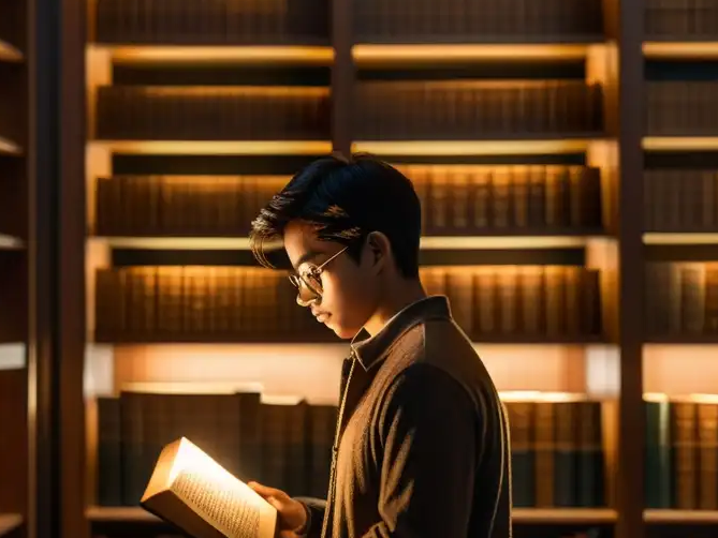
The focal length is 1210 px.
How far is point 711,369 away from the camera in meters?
3.76

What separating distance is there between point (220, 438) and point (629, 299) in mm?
1185

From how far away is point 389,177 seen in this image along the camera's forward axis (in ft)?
5.23

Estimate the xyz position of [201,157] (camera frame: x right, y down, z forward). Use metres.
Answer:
(-0.49, -0.35, 3.80)

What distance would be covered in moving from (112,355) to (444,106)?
4.08 feet

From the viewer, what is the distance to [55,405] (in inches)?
142

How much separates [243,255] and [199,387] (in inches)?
17.1

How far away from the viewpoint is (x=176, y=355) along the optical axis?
12.4 feet

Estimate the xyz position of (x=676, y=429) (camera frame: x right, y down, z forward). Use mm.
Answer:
(879, 444, 3360)

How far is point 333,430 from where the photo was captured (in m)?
3.31

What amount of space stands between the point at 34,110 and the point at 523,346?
1.61 metres

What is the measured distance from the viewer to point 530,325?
342 centimetres

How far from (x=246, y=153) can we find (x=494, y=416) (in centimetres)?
233

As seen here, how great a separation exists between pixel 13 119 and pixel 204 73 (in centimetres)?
69

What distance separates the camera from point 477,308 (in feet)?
11.2

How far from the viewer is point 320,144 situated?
3438mm

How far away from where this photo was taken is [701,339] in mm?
3351

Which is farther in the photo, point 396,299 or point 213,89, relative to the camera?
point 213,89

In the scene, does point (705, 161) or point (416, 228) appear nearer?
point (416, 228)

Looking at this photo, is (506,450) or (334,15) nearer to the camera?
(506,450)

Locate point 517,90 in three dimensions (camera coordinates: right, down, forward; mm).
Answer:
(448, -504, 3444)
